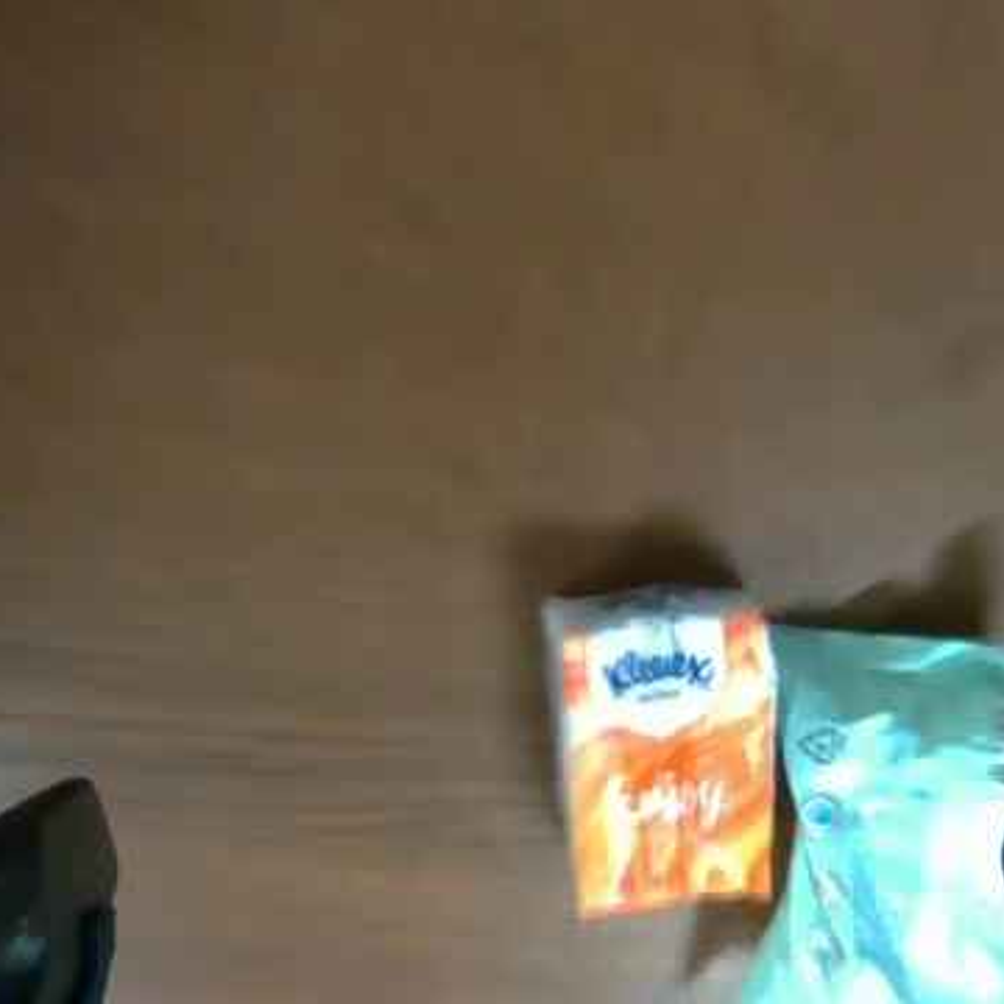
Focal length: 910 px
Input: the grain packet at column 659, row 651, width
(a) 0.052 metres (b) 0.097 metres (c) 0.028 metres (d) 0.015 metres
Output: (a)
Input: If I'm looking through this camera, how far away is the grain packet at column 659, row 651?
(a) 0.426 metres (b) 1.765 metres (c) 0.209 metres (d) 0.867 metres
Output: (c)
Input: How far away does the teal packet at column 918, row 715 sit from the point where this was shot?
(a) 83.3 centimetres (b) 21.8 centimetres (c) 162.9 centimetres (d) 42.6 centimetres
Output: (b)
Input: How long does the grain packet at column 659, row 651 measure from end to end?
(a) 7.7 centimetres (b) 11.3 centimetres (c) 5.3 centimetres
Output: (a)
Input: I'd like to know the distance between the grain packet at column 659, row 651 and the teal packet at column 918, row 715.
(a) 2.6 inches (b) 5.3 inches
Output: (a)
